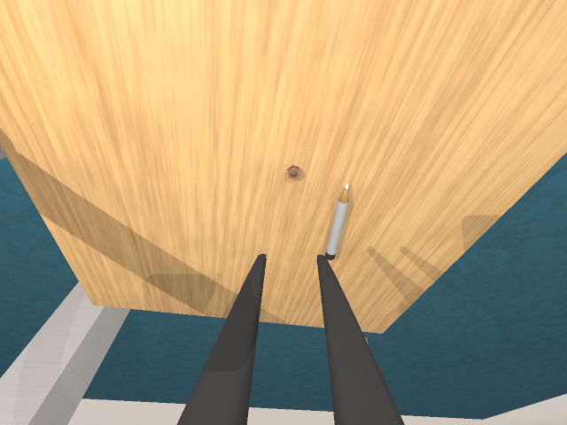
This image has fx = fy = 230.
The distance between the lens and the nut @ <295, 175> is 249 millimetres.
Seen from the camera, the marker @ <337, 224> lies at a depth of 280 millimetres.
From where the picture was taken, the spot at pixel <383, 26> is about 174 millimetres away.
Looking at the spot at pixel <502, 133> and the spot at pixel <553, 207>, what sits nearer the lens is the spot at pixel <502, 133>.
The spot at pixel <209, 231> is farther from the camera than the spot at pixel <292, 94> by 102 millimetres.
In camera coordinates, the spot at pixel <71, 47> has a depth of 182 millimetres.
